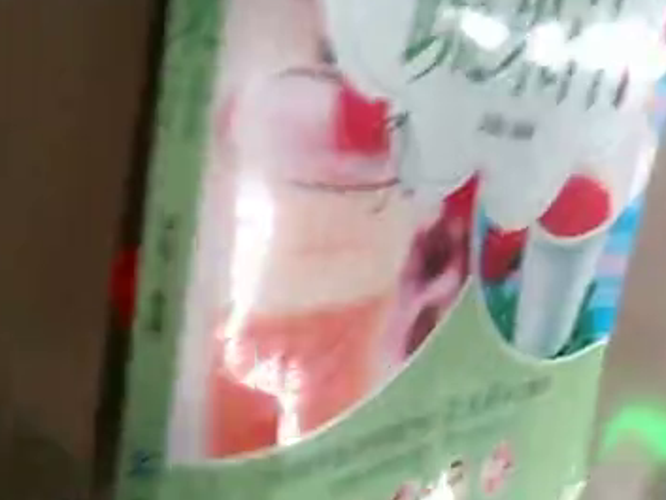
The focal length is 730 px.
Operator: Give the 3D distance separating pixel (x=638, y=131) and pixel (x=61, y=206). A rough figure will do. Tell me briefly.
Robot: My estimate is 17 cm.
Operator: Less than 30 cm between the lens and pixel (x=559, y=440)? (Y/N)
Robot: Y
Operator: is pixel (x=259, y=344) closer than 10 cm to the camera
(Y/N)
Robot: N
